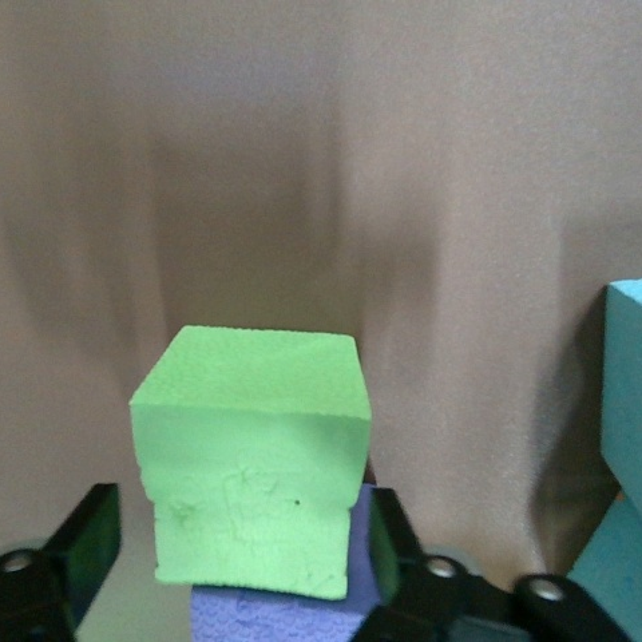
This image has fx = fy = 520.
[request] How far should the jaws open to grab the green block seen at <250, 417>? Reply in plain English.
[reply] It measures about 0.059 metres.
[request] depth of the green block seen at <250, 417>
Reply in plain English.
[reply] Roughly 0.128 metres from the viewpoint.
